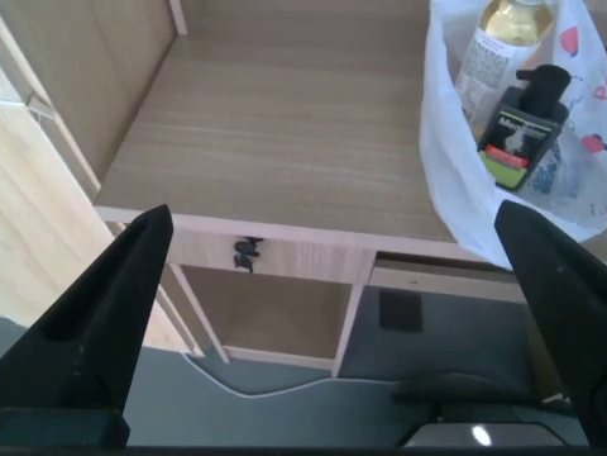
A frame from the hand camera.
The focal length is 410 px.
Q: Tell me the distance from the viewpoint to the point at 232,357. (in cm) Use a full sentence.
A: Seen from the camera, the point at 232,357 lies at a depth of 104.3 cm.
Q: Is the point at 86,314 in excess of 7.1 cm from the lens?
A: yes
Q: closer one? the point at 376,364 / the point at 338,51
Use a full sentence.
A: Looking at the point at 376,364 and the point at 338,51, the camera sits closer to the point at 338,51.
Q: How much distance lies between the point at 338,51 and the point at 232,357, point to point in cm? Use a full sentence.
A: The direct distance between the point at 338,51 and the point at 232,357 works out to 76.4 cm.
